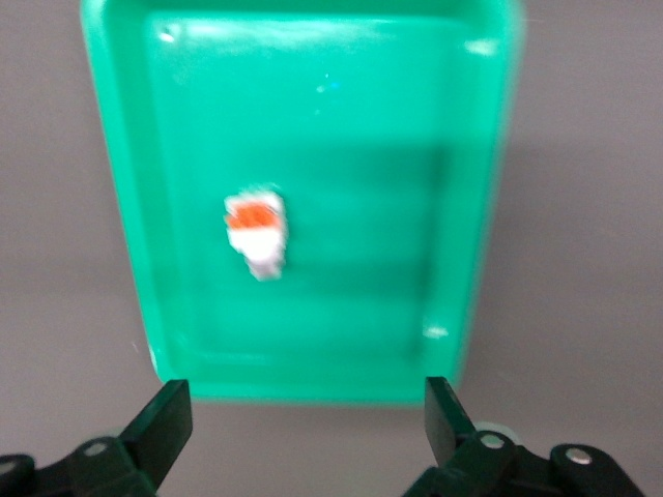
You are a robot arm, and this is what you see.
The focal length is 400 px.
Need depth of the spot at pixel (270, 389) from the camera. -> about 14.4 inches
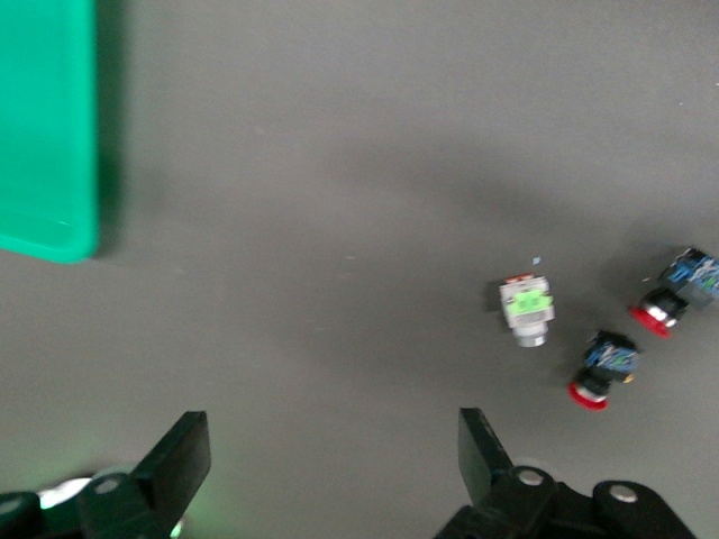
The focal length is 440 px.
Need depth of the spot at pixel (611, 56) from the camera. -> about 12.2 inches
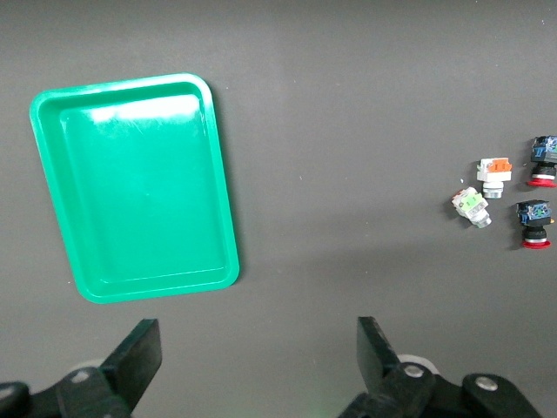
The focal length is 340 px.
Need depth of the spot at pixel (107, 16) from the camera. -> about 19.0 inches
